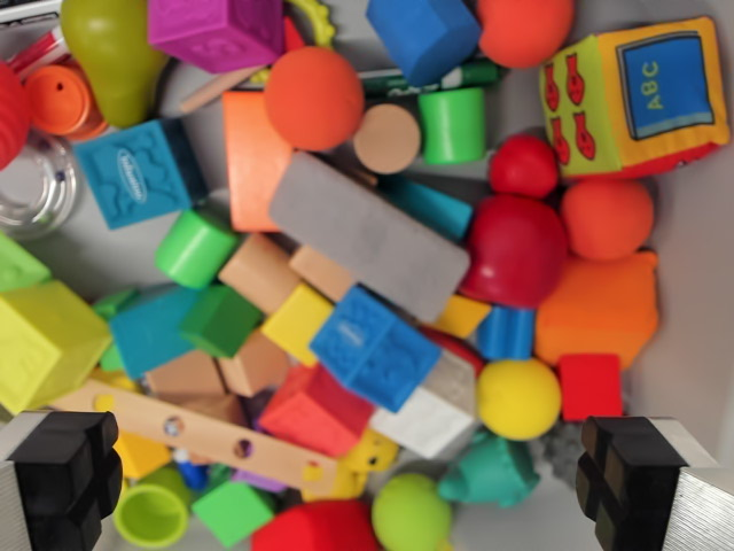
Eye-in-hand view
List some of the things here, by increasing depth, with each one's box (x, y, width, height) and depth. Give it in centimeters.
- purple cube: [148, 0, 136, 72], 32.2 cm
- green plastic pear: [61, 0, 106, 127], 32.7 cm
- ABC fabric cube: [540, 17, 189, 161], 32.8 cm
- orange ball: [265, 47, 100, 103], 33.0 cm
- blue textured cube: [367, 0, 115, 86], 33.0 cm
- ABC fabric cube: [0, 280, 111, 133], 33.9 cm
- orange ball: [478, 0, 97, 68], 34.6 cm
- blue textured cube: [311, 286, 131, 126], 35.1 cm
- gray rectangular block: [270, 153, 199, 168], 35.2 cm
- blue textured cube: [75, 119, 131, 111], 35.5 cm
- red plastic apple: [460, 195, 108, 114], 35.9 cm
- blue textured cube: [378, 176, 96, 65], 36.7 cm
- green cylinder block: [419, 88, 67, 76], 36.8 cm
- red plastic apple: [489, 134, 70, 65], 37.3 cm
- orange ball: [561, 180, 93, 81], 37.5 cm
- green cylinder block: [155, 210, 84, 79], 38.1 cm
- blue textured cube: [110, 285, 91, 94], 39.0 cm
- wooden strip with holes: [52, 380, 284, 114], 40.4 cm
- yellow ball: [477, 359, 85, 82], 40.9 cm
- blue textured cube: [477, 305, 59, 55], 41.1 cm

